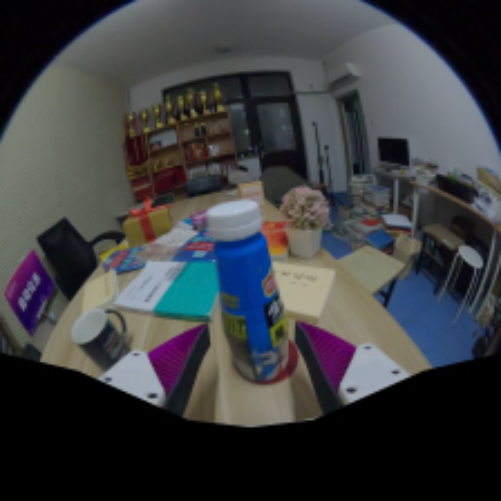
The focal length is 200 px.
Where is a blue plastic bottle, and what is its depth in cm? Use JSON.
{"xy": [251, 296], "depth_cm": 15.3}
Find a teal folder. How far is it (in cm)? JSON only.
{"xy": [197, 287], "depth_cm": 39.5}
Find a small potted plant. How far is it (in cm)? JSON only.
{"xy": [305, 220], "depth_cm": 39.7}
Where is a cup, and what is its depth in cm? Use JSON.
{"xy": [99, 336], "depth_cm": 18.1}
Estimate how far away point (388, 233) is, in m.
1.488
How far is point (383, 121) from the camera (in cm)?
164.9
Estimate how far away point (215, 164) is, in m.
2.916
